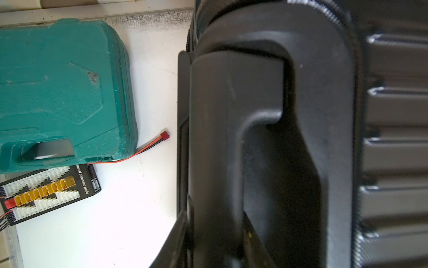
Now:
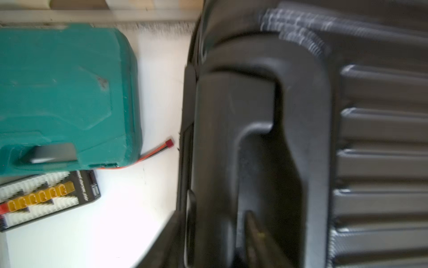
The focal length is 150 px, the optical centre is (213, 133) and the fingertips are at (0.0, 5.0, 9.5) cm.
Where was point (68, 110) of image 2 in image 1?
[62, 106]
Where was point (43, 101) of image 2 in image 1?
[38, 98]
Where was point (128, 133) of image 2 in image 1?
[120, 125]
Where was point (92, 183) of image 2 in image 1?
[91, 177]
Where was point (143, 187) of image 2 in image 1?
[143, 180]
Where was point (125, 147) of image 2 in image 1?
[118, 140]
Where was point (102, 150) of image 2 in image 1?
[96, 144]
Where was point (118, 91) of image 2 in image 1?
[108, 84]
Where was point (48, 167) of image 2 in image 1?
[47, 163]
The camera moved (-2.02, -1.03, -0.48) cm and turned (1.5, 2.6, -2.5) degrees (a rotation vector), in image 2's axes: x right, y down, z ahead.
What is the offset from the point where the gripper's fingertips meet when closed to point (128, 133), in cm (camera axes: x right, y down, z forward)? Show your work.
Same point in image 1: (120, 125)
Lens distortion: small
With the camera's turn undone = (120, 125) rotated by (-1.5, -2.6, 2.5) degrees = (111, 124)
Disparity in x = 111 - 128 = -17 px
Pixels from centre = 111 - 213 = -102 px
Depth = (focal length * move right - pixels from centre * move ahead) / disparity = (150 * (-2.02) - (-102) * (-0.48)) / (-17) = (-303 - 48.96) / (-17) = -351.96 / (-17) = 20.7 cm
Right of the camera = (x - centre x) * depth / focal length = (128 - 213) * 20.7 / 150 = -11.7 cm
Down from the camera = (y - centre y) * depth / focal length = (133 - 133) * 20.7 / 150 = 0.0 cm
Offset = (right, down, depth) - fingertips = (-11.7, 0.0, 20.7) - (0.0, 5.0, 9.5) = (-11.7, -5.0, 11.2) cm
Between the fingers? no
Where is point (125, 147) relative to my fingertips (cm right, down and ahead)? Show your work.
Same point in image 1: (118, 140)
Lens distortion: small
With the camera's turn undone = (118, 140) rotated by (-1.5, -2.6, 2.5) degrees = (108, 140)
Disparity in x = 108 - 125 = -17 px
Pixels from centre = 108 - 213 = -105 px
Depth = (focal length * move right - pixels from centre * move ahead) / disparity = (150 * (-2.02) - (-105) * (-0.48)) / (-17) = (-303 - 50.4) / (-17) = -353.4 / (-17) = 20.8 cm
Right of the camera = (x - centre x) * depth / focal length = (125 - 213) * 20.8 / 150 = -12.2 cm
Down from the camera = (y - centre y) * depth / focal length = (147 - 133) * 20.8 / 150 = 1.9 cm
Offset = (right, down, depth) - fingertips = (-12.2, 1.9, 20.8) - (0.0, 5.0, 9.5) = (-12.2, -3.1, 11.3) cm
Between the fingers? no
